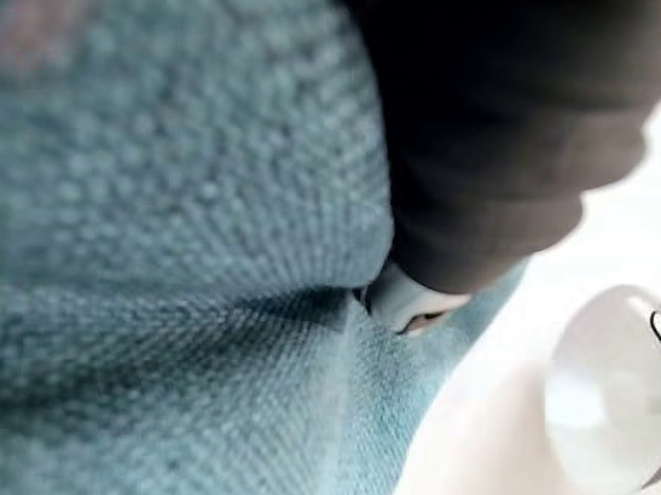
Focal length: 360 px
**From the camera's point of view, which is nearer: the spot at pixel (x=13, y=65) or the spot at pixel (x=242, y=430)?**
The spot at pixel (x=13, y=65)

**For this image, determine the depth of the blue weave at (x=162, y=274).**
About 2.4 in

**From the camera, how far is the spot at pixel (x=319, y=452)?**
About 3.2 in

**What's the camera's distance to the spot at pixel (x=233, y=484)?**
About 2.6 in

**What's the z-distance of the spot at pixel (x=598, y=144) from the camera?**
About 2.2 in

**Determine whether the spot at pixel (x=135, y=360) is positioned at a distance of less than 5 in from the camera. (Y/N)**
Y

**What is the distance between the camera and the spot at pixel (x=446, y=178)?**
About 2.5 in

